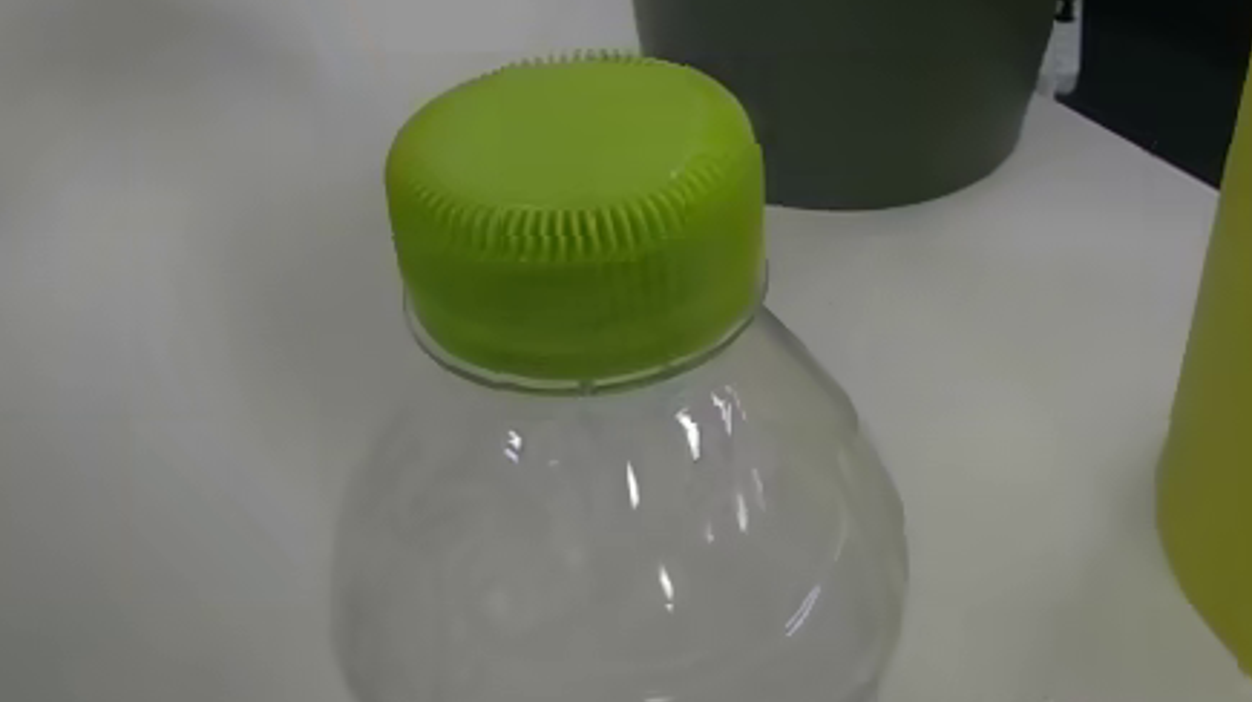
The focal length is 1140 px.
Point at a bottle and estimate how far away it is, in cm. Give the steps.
Position in the image: (623, 614)
Endpoints: (335, 571), (892, 646)
Size in pixels = sqrt((892 - 335)^2 + (646 - 571)^2) = 562 px
Real size: about 15.7 cm
Distance from the camera = focal length * real size / size in pixels = 1140 * 15.7 / 562 = 31.8 cm
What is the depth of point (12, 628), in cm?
31.4
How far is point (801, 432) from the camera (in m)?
0.357
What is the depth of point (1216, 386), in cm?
26.9
